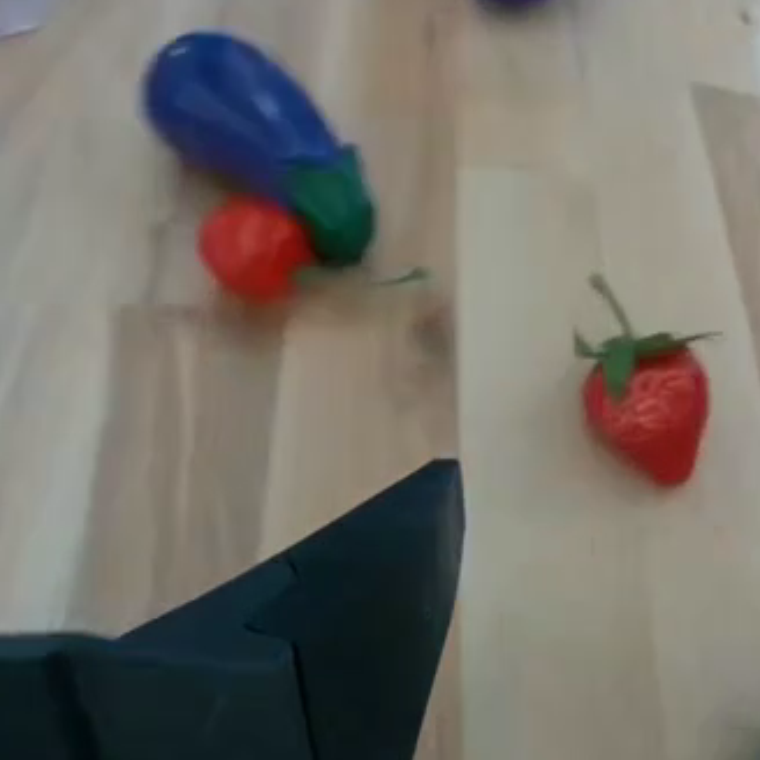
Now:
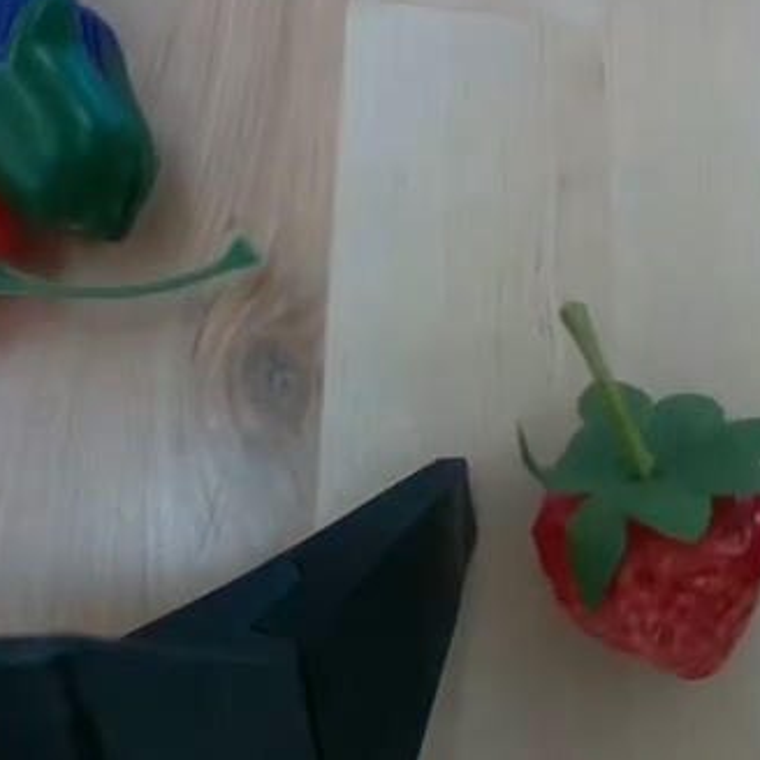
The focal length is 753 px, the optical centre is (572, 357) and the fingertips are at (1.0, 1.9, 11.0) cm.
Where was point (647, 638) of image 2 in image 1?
[648, 418]
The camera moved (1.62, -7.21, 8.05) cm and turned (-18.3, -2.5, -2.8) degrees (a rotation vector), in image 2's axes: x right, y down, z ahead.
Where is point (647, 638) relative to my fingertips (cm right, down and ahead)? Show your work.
Same point in image 1: (648, 418)
Lens distortion: small
With the camera's turn undone = (648, 418) rotated by (18.3, 2.5, 2.8) degrees = (687, 178)
Parallax in y = 178 - 638 = -460 px
Pixels from centre = 178 - 357 = -179 px
Depth = (focal length * move down - pixels from centre * move ahead) / parallax = (753 * (-7.21) - (-179) * 8.05) / (-460) = (-5429.13 - (-1440.95)) / (-460) = -3988.18 / (-460) = 8.7 cm
Right of the camera = (x - centre x) * depth / focal length = (647 - 572) * 8.7 / 753 = 0.9 cm
Down from the camera = (y - centre y) * depth / focal length = (638 - 357) * 8.7 / 753 = 3.2 cm
From the fingertips = (right, down, depth) - fingertips = (0.9, 3.2, 8.7) - (1.0, 1.9, 11.0) = (-0.1, 1.3, -2.3) cm
Between the fingers? maybe
